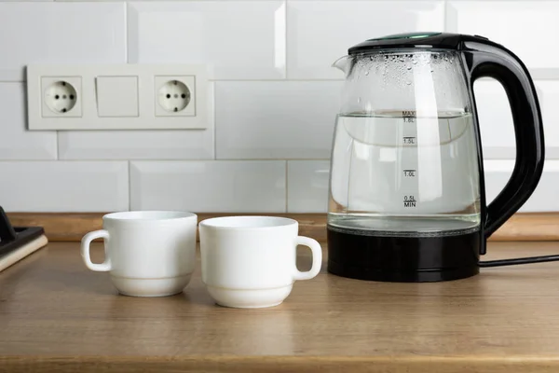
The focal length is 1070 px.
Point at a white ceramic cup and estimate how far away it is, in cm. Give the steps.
Pixel: (252, 259)
Edges: (201, 260), (321, 258)
Apparent size = sqrt((321 - 201)**2 + (260 - 258)**2) = 120 px
True size ~ 10.5 cm
Distance = focal length * true size / apparent size = 1070 * 10.5 / 120 = 93.6 cm
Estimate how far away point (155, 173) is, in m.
1.31
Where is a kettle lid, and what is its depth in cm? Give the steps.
Pixel: (417, 41)
Edges: (348, 50), (488, 39)
Apparent size = sqrt((488 - 348)**2 + (50 - 39)**2) = 140 px
True size ~ 13.7 cm
Distance = focal length * true size / apparent size = 1070 * 13.7 / 140 = 104.7 cm
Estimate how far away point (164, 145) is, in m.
1.30
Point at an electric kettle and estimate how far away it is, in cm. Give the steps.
Pixel: (424, 158)
Edges: (394, 281), (452, 34)
Apparent size = sqrt((452 - 394)**2 + (281 - 34)**2) = 254 px
True size ~ 25.3 cm
Distance = focal length * true size / apparent size = 1070 * 25.3 / 254 = 106.6 cm
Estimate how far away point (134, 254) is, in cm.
97.3
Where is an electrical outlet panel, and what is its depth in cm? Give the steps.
Pixel: (116, 97)
Edges: (27, 97), (206, 97)
Apparent size = 206 - 27 = 179 px
True size ~ 21.6 cm
Distance = focal length * true size / apparent size = 1070 * 21.6 / 179 = 129.1 cm
